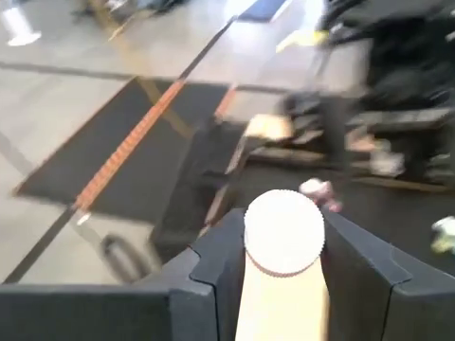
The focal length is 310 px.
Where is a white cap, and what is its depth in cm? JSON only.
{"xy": [283, 233], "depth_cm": 9.2}
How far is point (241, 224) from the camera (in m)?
0.092
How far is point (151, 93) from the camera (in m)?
2.649
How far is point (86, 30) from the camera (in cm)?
383.3
